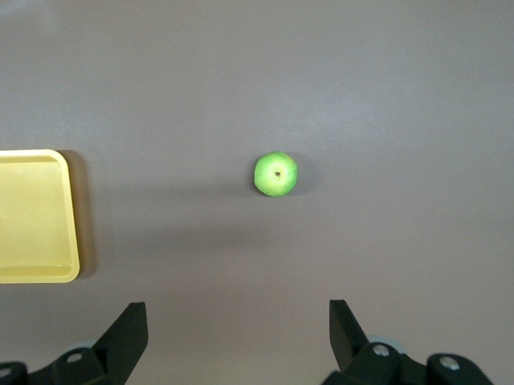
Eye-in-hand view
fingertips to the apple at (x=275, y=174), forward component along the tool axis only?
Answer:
36.9 cm
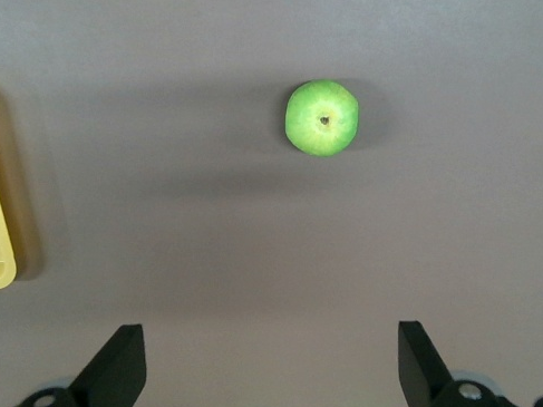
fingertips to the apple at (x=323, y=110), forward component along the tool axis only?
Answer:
27.1 cm
